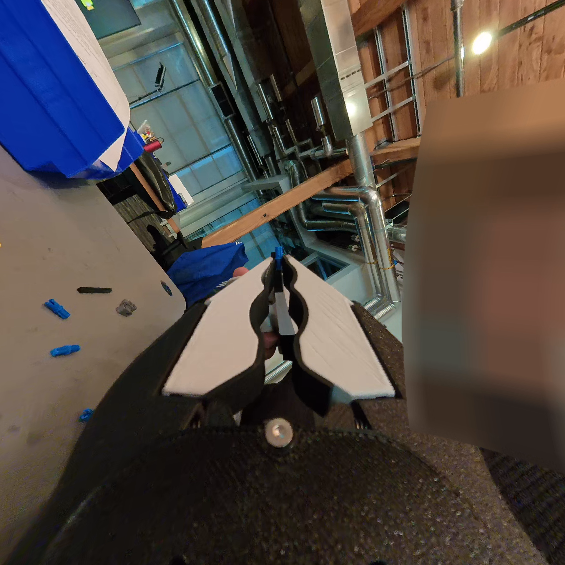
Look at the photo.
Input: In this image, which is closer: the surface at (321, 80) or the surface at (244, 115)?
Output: the surface at (321, 80)
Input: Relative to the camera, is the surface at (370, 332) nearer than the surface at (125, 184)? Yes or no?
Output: yes
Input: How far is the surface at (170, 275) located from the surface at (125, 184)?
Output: ~66 cm
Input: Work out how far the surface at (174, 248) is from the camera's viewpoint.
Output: ~185 cm
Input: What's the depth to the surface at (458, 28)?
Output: ~148 cm
